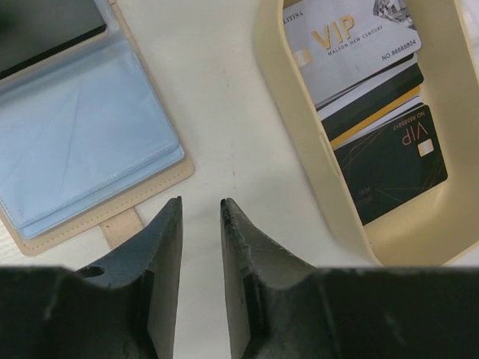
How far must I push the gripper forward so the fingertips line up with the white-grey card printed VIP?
~0.100 m.

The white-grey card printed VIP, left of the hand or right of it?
Right.

